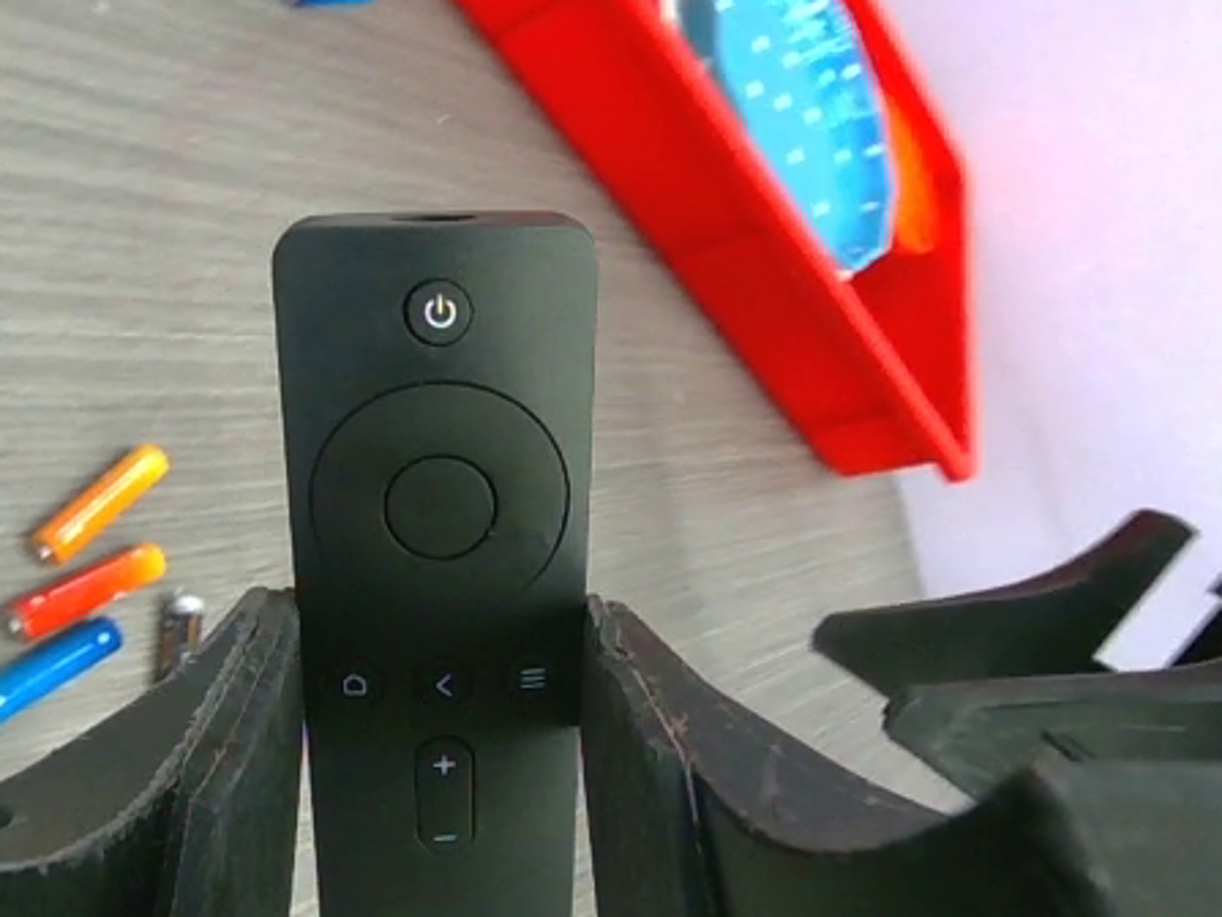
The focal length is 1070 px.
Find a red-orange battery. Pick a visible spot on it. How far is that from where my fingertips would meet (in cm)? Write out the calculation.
Where the fingertips would meet: at (442, 625), depth ≈ 14.9 cm
Red-orange battery: at (77, 596), depth ≈ 26.5 cm
Ahead = object depth - fingertip depth = 26.5 - 14.9 = 11.6 cm
Right of the fingertips ≈ -9.3 cm
Down from the fingertips ≈ 0.7 cm
Straight-line distance = sqrt(ahead^2 + right^2 + down^2) = sqrt(11.6^2 + (-9.3)^2 + 0.7^2) = 14.9 cm
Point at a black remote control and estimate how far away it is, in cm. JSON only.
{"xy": [437, 337], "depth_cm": 12.7}
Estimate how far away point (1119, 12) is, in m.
0.69
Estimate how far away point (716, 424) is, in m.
0.56
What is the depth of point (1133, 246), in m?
0.69
